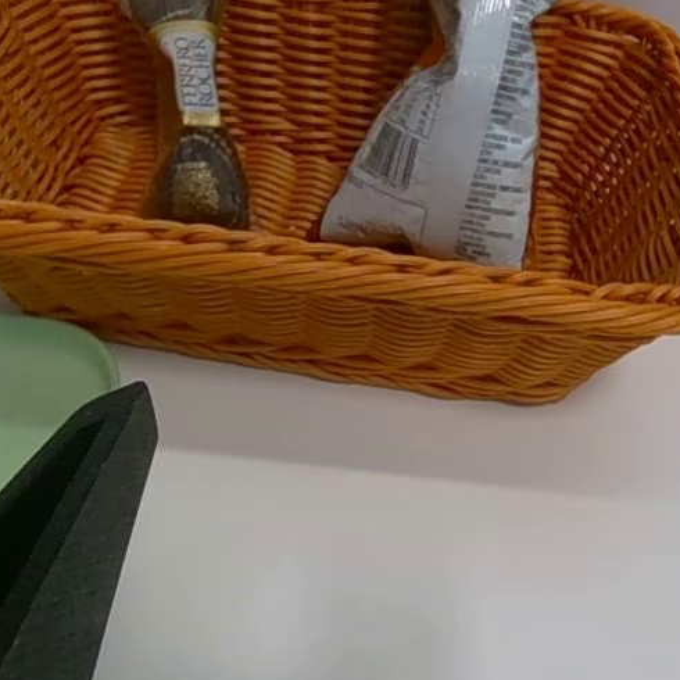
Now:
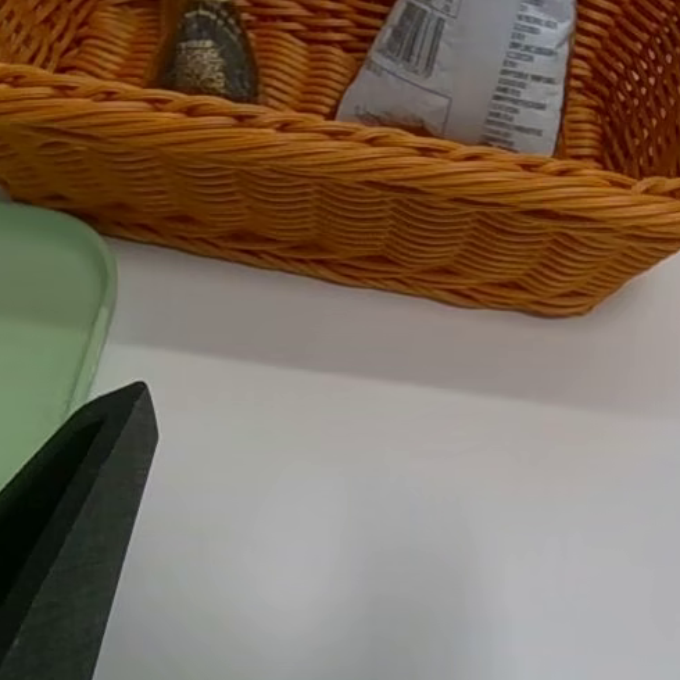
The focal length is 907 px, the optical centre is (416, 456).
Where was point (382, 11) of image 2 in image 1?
[362, 125]
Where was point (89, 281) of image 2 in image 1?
[92, 383]
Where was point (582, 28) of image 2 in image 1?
[548, 135]
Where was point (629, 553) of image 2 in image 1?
[606, 629]
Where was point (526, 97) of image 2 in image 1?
[496, 206]
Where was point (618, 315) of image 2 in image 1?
[590, 401]
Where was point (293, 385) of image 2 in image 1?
[286, 478]
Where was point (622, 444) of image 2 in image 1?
[597, 525]
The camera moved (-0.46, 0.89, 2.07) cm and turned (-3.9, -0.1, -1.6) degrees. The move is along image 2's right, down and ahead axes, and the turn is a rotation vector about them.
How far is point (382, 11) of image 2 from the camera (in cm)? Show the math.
In image 1: (362, 125)
Lens distortion: small
With the camera's turn undone = (362, 125) rotated by (3.9, 0.1, 1.6) degrees = (373, 52)
Disparity in y = 52 - 11 = 41 px
Pixels from centre = 52 - 456 = -404 px
Depth = (focal length * move down - pixels from centre * move ahead) / disparity = (907 * 0.89 - (-404) * 2.07) / 41 = (807.23 - (-836.28)) / 41 = 1643.51 / 41 = 40.1 cm
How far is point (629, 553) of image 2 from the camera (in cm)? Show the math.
In image 1: (606, 629)
Lens distortion: small
With the camera's turn undone = (606, 629) rotated by (3.9, 0.1, 1.6) degrees = (602, 571)
Disparity in x = 602 - 629 = -27 px
Pixels from centre = 602 - 416 = 186 px
Depth = (focal length * move right - pixels from centre * move ahead) / disparity = (907 * (-0.46) - 186 * 2.07) / (-27) = (-417.22 - 385.02) / (-27) = -802.24 / (-27) = 29.7 cm
